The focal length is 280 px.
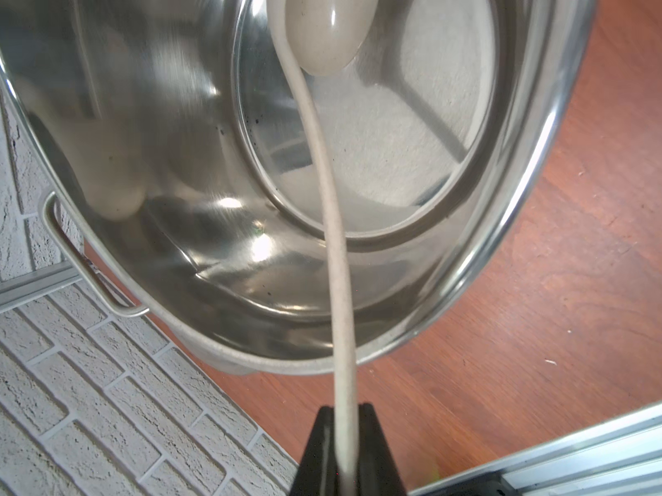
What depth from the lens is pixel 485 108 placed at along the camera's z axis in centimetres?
19.6

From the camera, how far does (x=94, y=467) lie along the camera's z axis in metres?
0.451

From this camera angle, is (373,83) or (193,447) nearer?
(373,83)

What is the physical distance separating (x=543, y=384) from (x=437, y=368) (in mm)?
98

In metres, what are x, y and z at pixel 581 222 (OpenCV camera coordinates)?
(0.187, -0.017, 0.196)

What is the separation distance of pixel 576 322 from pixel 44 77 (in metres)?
0.399

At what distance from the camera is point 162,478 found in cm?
47.9

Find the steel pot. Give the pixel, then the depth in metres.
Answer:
(527, 172), 0.067 metres

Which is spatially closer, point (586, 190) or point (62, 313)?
point (586, 190)

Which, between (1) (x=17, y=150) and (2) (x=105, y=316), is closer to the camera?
(1) (x=17, y=150)

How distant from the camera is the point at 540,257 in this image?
8.56 inches

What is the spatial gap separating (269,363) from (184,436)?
53.2 centimetres

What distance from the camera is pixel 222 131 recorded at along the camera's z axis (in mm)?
257

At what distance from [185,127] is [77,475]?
1.749ft

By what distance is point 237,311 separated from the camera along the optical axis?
0.654 ft

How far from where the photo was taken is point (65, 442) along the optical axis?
45.4 cm

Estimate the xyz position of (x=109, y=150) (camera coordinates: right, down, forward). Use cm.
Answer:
(-14.9, -6.2, 20.0)

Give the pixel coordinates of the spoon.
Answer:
(328, 201)

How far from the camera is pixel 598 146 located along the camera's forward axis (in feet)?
0.584
